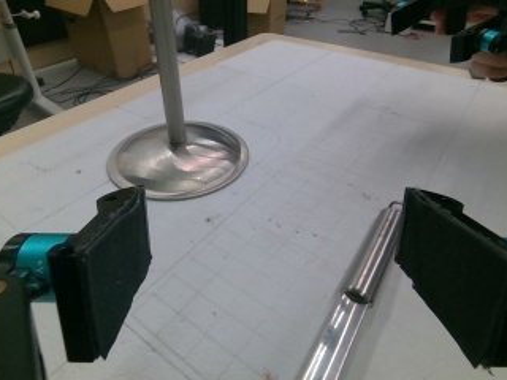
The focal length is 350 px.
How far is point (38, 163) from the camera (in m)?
0.359
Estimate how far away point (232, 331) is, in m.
0.215
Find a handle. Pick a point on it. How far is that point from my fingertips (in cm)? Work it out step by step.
Where the fingertips would meet: at (268, 212), depth: about 11.4 cm
Handle: at (363, 268), depth: about 24.6 cm
Forward = object depth - fingertip depth = 24.6 - 11.4 = 13.2 cm
Right of the fingertips: about 7.9 cm
Down from the fingertips: about 4.9 cm
Distance = sqrt(forward^2 + right^2 + down^2) = sqrt(13.2^2 + 7.9^2 + 4.9^2) = 16.1 cm
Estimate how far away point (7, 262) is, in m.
0.075
